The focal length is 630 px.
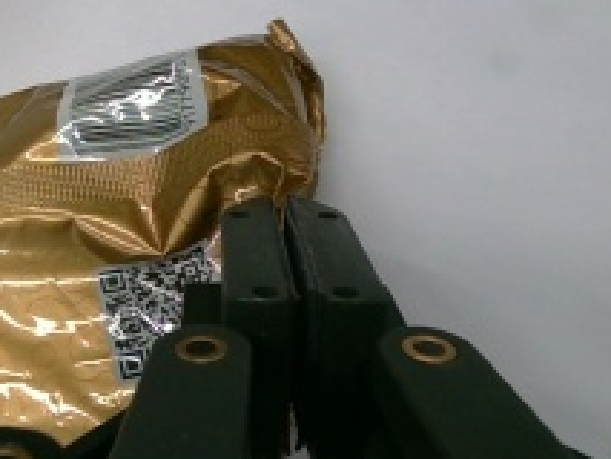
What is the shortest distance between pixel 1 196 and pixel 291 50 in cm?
6.7

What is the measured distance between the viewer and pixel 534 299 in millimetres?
128

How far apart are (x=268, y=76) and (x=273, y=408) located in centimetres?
6.7

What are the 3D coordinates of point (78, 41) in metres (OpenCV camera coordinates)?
(-0.064, -0.053, 0.169)

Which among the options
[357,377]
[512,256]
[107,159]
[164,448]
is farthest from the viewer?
[512,256]

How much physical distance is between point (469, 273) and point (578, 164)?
3.7 centimetres

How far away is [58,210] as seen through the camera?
0.109 m

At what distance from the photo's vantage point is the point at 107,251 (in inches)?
3.70

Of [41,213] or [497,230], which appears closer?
[41,213]

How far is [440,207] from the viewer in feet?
0.455

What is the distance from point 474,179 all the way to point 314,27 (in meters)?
0.061

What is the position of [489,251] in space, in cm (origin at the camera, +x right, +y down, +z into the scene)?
(3.7, 0.4, 13.3)

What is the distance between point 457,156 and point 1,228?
0.098 meters

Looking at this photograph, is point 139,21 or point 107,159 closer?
point 107,159

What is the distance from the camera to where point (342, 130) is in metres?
0.150

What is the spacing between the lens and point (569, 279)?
130 mm

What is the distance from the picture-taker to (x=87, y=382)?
0.088m

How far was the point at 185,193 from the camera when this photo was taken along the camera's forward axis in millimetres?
98

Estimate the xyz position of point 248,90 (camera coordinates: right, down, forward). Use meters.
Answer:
(-0.011, -0.025, 0.113)

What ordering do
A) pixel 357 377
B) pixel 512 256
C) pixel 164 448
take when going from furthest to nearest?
pixel 512 256
pixel 357 377
pixel 164 448

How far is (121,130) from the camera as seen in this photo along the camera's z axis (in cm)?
10.6

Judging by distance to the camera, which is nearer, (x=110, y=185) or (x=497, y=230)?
(x=110, y=185)

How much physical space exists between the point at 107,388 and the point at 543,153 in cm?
10.6
